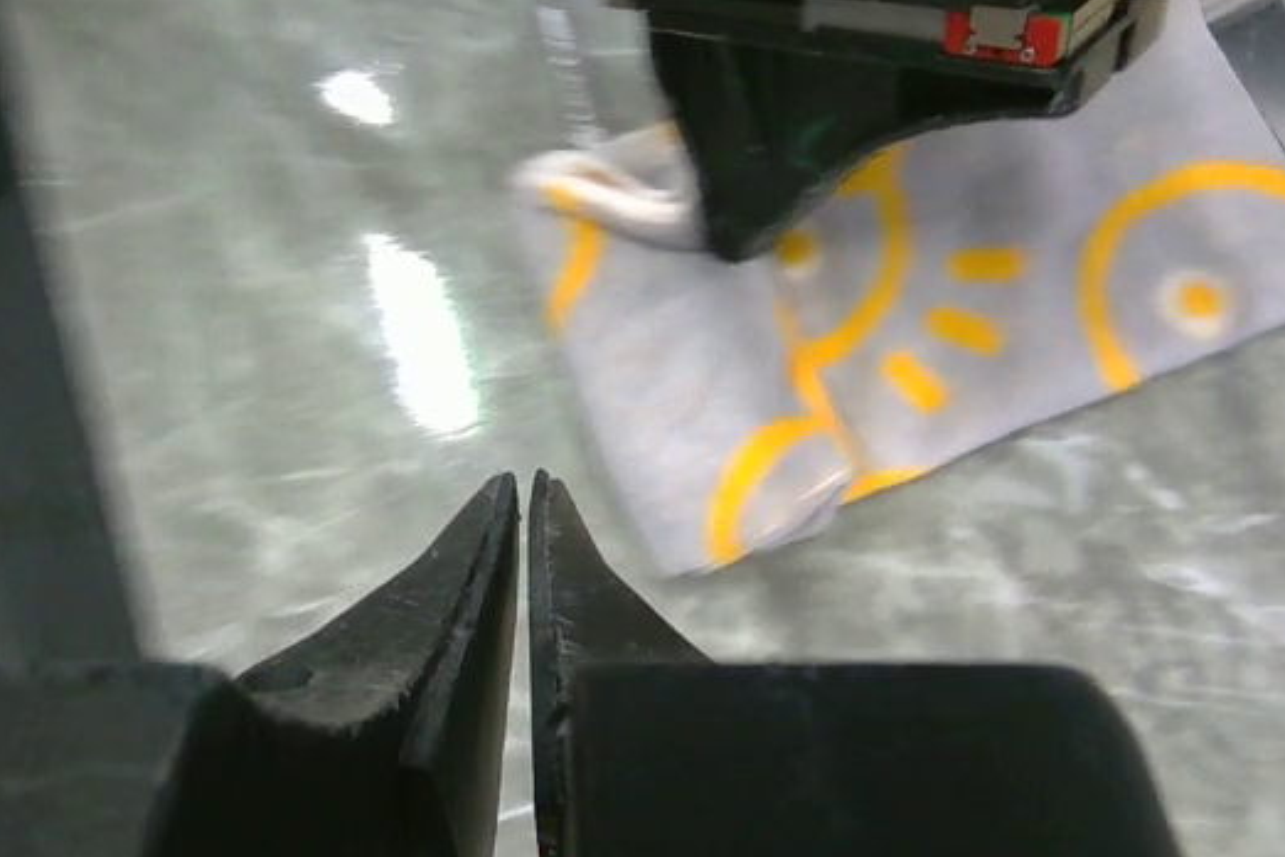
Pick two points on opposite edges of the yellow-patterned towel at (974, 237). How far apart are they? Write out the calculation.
Physical span: about 21.3 cm
Endpoints: (576, 381), (1268, 131)
Span in pixels = sqrt((1268 - 576)^2 + (381 - 131)^2) = 736 px
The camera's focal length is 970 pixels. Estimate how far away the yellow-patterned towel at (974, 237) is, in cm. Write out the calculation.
Distance = focal length * physical span / span in pixels = 970 * 21.3 / 736 = 28.1 cm
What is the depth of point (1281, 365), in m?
0.27
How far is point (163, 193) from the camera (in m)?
0.33
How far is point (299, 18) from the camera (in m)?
0.32
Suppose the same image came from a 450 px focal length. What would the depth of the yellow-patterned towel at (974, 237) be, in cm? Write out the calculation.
Distance = focal length * physical span / span in pixels = 450 * 21.3 / 736 = 13.0 cm
